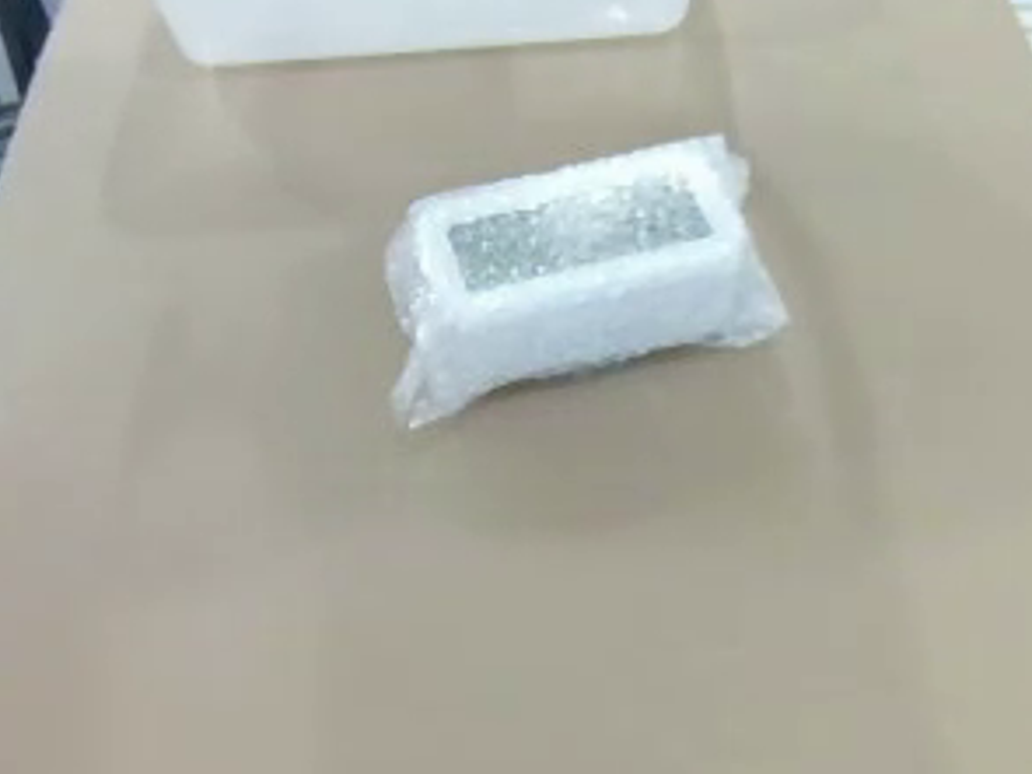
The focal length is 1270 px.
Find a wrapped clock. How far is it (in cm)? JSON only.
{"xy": [578, 274], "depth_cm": 51.8}
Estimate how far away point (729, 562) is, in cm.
50.6
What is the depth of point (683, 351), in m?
0.56
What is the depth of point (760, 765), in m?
0.46
